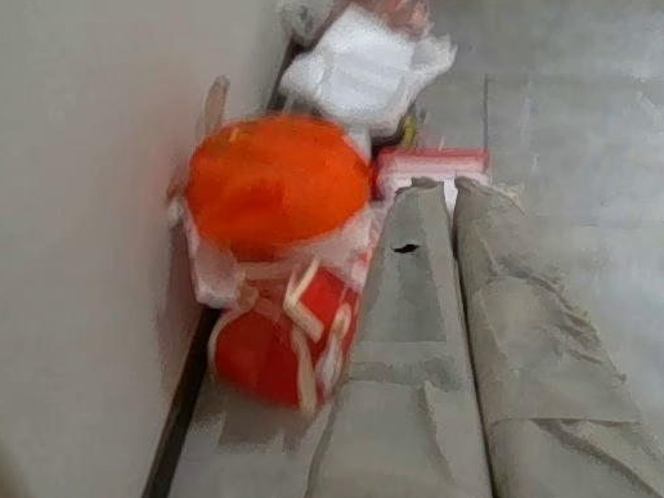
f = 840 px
Say which is nearer to the lens: the spot at (x=433, y=103) or the spot at (x=283, y=134). spot at (x=283, y=134)
Say whether the spot at (x=44, y=291) sits closer to the lens than the spot at (x=221, y=46) does. yes
The spot at (x=350, y=31) nearer to the lens than the spot at (x=198, y=84)? no
Give me the depth of the spot at (x=106, y=390). (Unit: centimetres) Leave out the unit. 79.8
